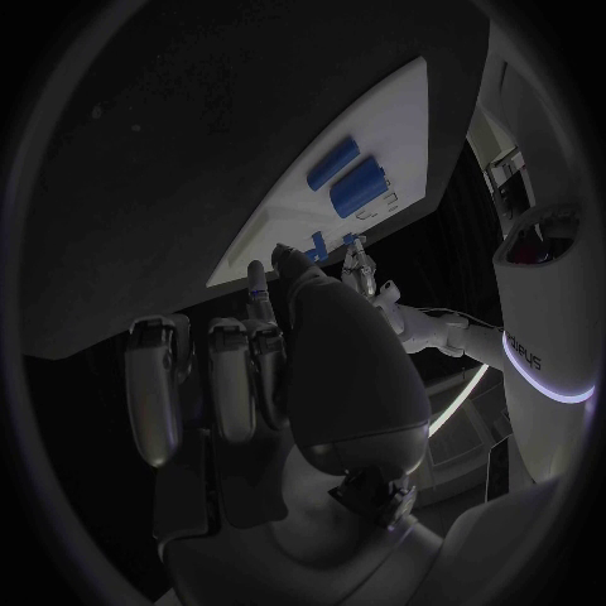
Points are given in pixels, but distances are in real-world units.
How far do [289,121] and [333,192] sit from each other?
94 mm

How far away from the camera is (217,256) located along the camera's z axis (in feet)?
0.79

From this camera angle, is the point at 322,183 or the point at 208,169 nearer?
the point at 208,169

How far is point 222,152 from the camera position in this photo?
94 millimetres

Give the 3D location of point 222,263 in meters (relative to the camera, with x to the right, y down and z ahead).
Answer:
(-0.120, -0.050, 0.255)

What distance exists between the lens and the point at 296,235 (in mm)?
256

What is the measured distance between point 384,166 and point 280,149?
13.5 cm

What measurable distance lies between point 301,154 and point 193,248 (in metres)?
0.15

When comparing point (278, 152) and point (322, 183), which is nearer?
point (278, 152)

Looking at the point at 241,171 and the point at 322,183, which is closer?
the point at 241,171

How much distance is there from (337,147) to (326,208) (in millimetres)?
115

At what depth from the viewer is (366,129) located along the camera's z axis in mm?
107

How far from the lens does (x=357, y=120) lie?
0.10 meters

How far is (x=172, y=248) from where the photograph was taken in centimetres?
15.8

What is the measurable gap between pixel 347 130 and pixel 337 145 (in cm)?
1.5

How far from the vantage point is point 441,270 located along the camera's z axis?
1428mm

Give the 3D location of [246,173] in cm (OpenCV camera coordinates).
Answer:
(-4.3, -8.6, 12.4)

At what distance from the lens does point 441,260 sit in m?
1.39

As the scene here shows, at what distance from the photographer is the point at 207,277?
0.964 feet

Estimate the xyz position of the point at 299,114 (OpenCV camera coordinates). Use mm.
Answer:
(1, -102, 89)

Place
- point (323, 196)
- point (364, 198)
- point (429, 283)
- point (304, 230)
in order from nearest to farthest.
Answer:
point (364, 198)
point (323, 196)
point (304, 230)
point (429, 283)

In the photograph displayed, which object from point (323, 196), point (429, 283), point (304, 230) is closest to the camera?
point (323, 196)

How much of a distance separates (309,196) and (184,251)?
160 millimetres
